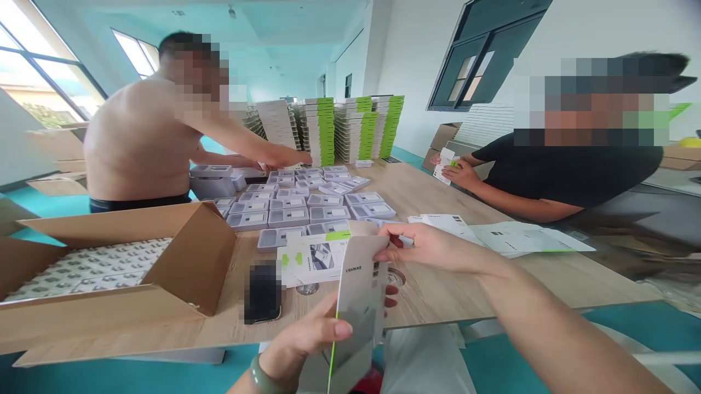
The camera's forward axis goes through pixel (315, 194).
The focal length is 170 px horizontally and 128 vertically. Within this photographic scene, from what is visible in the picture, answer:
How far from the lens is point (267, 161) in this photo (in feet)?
1.90

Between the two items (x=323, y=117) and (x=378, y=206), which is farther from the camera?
(x=323, y=117)

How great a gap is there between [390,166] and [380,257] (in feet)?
3.22

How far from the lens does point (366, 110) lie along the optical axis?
0.95 meters

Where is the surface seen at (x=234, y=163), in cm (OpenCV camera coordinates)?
(-41.5, -20.9, 86.8)

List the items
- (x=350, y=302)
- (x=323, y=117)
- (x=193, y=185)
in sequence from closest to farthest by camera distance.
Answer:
(x=350, y=302), (x=193, y=185), (x=323, y=117)

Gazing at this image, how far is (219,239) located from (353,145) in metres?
0.96

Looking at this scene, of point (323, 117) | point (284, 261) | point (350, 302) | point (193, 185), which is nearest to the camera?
point (350, 302)

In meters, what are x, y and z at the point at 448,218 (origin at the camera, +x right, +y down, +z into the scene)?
(0.381, 0.093, 0.488)

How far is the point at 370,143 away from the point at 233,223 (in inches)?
37.03

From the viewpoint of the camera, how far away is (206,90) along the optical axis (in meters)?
0.55

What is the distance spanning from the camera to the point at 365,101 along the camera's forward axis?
968mm

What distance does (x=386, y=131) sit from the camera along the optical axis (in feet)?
3.56

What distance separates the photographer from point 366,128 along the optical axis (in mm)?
991

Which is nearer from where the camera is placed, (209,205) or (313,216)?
(209,205)

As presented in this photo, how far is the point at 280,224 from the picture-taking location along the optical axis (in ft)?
1.85

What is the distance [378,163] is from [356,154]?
0.17 metres

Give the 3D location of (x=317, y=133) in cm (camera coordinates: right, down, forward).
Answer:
(0.9, -45.5, 95.1)

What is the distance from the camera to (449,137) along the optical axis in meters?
2.09

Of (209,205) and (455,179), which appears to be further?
(455,179)

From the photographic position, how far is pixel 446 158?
2.370ft

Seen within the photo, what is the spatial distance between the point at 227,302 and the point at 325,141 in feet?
3.19

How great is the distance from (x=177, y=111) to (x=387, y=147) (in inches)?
43.20
